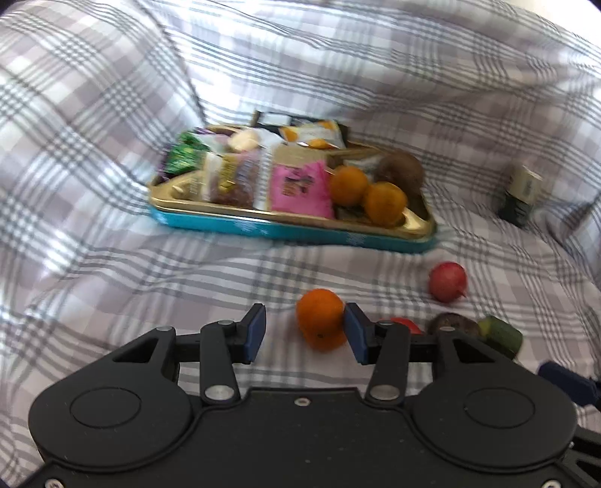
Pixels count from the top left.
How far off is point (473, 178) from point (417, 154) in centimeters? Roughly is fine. 10 centimetres
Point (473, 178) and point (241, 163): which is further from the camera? point (473, 178)
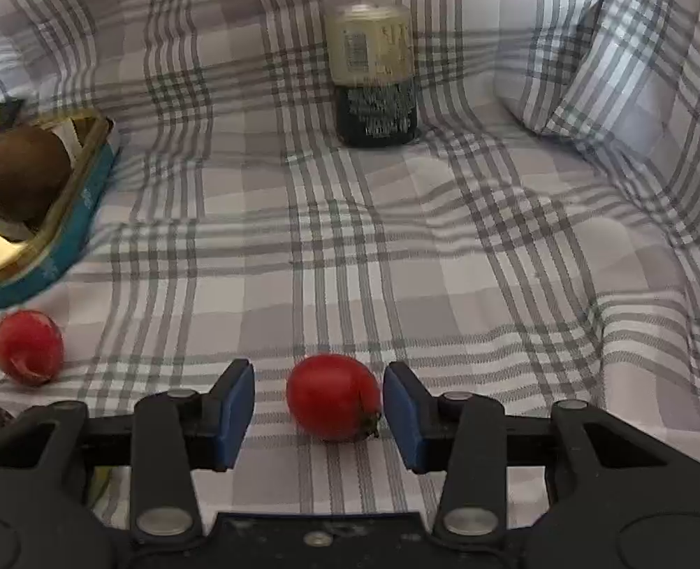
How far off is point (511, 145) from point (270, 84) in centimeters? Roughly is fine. 18 centimetres
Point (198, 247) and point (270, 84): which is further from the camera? point (270, 84)
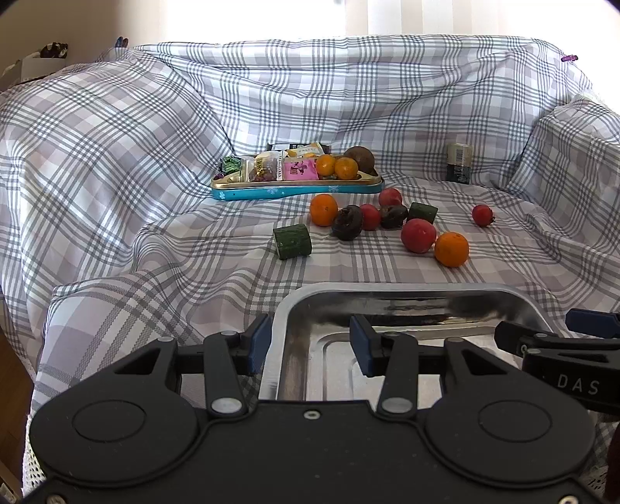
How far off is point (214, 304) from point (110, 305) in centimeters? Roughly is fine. 10 centimetres
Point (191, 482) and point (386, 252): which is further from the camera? point (386, 252)
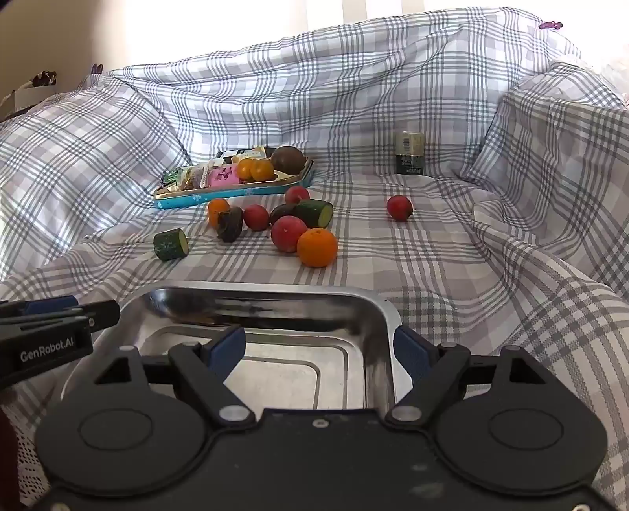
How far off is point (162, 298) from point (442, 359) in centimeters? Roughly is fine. 26 centimetres
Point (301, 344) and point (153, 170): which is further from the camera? point (153, 170)
